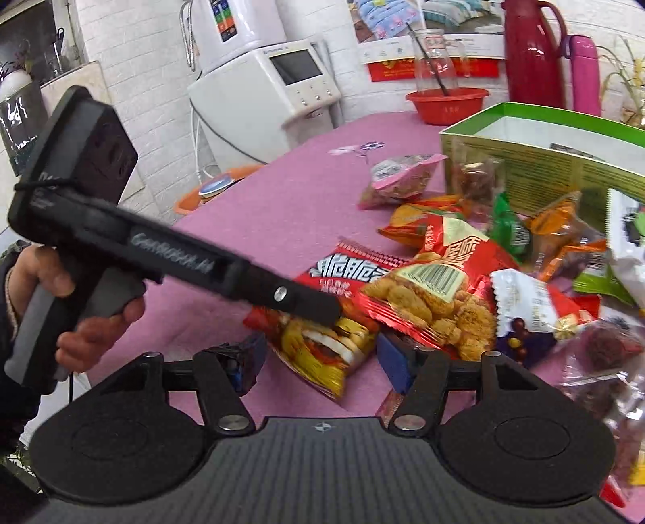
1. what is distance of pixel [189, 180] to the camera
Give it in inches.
Close to 40.7 inches.
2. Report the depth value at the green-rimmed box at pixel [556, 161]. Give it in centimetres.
Estimated at 17.5 centimetres.
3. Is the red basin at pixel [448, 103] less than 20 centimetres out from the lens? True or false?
false
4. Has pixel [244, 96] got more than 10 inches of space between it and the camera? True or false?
true
